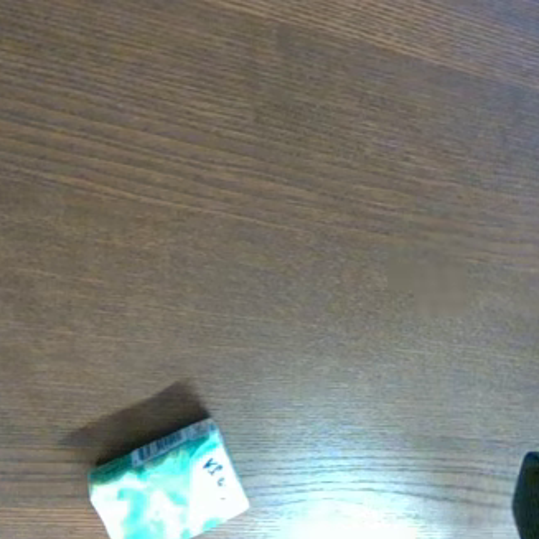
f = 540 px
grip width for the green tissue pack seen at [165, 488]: 7.2 centimeters
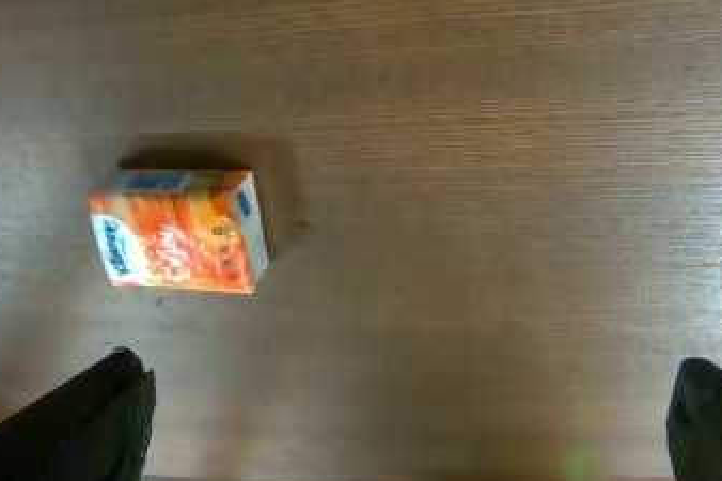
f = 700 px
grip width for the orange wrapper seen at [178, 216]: 5.4 centimeters
